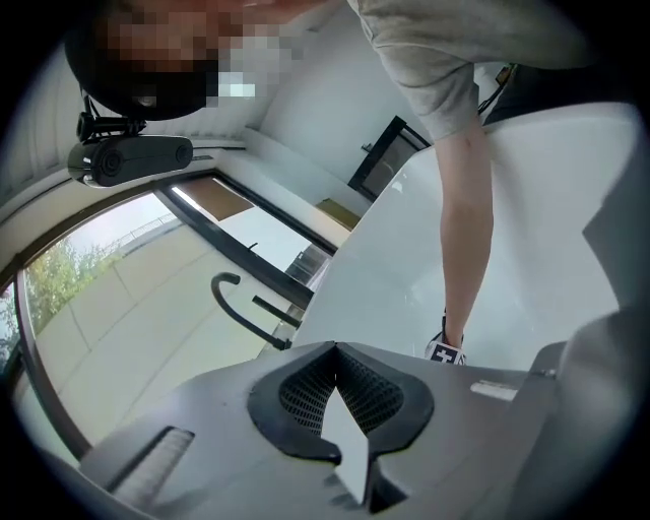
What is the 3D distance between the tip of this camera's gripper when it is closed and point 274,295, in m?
1.14

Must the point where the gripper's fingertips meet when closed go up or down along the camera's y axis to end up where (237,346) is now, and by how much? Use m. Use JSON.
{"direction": "down", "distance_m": 0.478}

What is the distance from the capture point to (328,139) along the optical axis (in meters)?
1.79

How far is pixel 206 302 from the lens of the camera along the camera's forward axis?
834 millimetres

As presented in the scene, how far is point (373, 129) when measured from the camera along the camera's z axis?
1.60 meters

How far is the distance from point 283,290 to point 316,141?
79.74 inches

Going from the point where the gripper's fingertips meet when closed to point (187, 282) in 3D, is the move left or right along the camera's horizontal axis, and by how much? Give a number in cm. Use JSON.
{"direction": "left", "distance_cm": 95.1}

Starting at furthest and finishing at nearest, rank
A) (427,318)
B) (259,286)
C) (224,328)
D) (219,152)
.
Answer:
(219,152), (259,286), (224,328), (427,318)

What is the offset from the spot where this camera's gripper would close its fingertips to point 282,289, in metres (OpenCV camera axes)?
(-0.369, 0.184, 1.089)

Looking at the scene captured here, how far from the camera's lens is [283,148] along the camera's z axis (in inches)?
71.88

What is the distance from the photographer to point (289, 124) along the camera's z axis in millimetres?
1757

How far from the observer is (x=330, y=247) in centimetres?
186.3

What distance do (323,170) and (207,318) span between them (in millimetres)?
2055

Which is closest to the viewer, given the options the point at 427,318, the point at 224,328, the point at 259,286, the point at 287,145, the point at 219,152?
the point at 427,318

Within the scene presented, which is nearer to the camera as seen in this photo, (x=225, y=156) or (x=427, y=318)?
(x=427, y=318)

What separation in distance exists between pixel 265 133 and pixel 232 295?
2390 mm

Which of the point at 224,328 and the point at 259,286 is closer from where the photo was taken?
the point at 224,328

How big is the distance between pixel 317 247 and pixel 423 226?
131.9 cm

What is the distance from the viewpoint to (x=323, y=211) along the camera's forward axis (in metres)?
1.73

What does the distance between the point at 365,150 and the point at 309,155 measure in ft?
2.58

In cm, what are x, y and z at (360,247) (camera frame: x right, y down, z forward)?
(14.2, -5.9, 66.1)

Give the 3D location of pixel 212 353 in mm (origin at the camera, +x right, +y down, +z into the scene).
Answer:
(-668, 544, 688)

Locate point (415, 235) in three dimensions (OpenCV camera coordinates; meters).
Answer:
(0.354, -0.103, 0.562)

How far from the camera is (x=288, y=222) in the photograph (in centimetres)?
176.5

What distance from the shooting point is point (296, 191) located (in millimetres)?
1764

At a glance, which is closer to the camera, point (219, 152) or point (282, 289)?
point (282, 289)

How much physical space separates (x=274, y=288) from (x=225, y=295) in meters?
0.38
